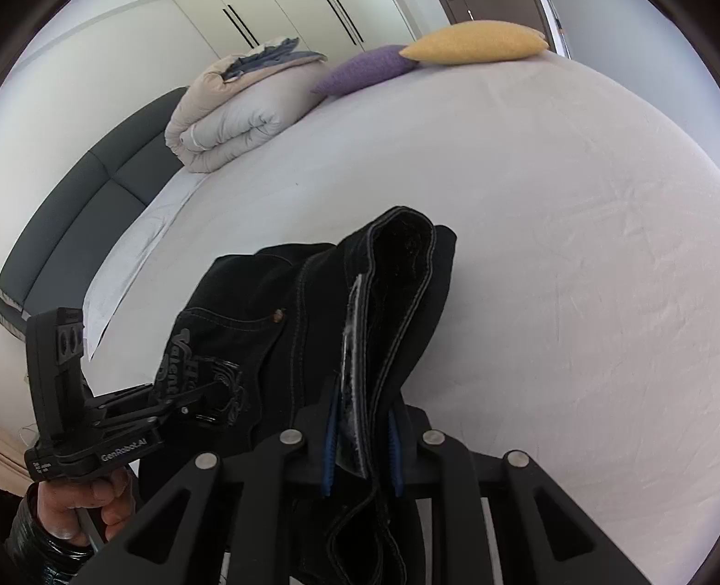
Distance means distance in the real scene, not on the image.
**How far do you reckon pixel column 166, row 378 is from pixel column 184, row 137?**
137.3 centimetres

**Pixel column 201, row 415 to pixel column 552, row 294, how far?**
26.4 centimetres

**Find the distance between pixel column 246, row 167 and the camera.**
79.1 centimetres

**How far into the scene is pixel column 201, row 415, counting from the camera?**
18.3 centimetres

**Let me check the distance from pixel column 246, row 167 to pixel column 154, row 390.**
79.5 centimetres

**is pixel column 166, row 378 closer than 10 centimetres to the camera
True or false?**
false

